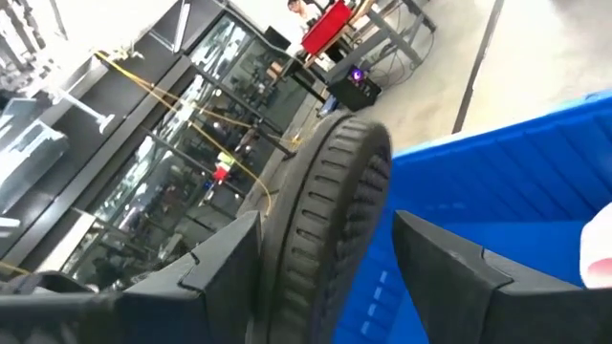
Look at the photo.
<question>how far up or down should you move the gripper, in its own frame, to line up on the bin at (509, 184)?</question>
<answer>Go 11.5 centimeters down.</answer>
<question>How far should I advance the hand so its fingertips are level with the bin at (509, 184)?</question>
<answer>I'd say 30.2 centimeters.</answer>
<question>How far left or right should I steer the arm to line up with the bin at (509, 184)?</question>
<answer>Approximately 27.6 centimeters to the right.</answer>
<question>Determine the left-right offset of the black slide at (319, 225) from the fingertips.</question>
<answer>Should be 0.6 centimeters to the left.</answer>
